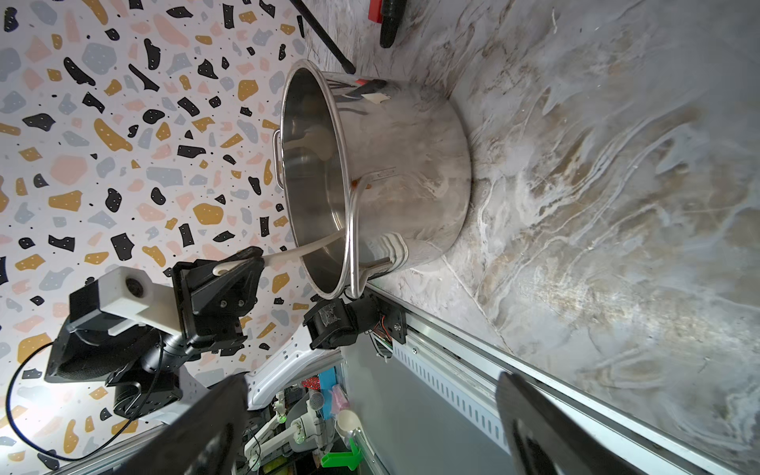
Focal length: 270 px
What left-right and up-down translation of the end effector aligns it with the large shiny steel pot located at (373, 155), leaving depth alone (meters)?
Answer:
0.003 m to the left and 0.041 m up.
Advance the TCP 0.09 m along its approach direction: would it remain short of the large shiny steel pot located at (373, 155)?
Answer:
Yes.
